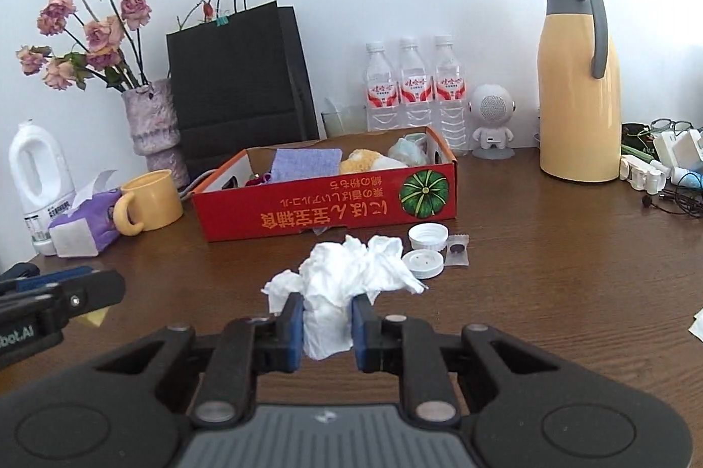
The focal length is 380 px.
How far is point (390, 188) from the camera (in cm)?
42.2
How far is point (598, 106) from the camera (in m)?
0.412
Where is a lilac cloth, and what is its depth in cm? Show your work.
Position in the image: (293, 162)
Edges: (272, 165), (339, 165)
Apparent span = 339 - 272 = 67 px
Real span ~ 9.4 cm
Distance = focal length * real span / apparent span = 380 * 9.4 / 67 = 53.3 cm
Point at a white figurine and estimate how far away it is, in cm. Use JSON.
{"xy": [492, 103], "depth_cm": 59.4}
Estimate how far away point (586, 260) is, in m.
0.303
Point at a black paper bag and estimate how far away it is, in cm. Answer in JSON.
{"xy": [240, 78], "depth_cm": 63.4}
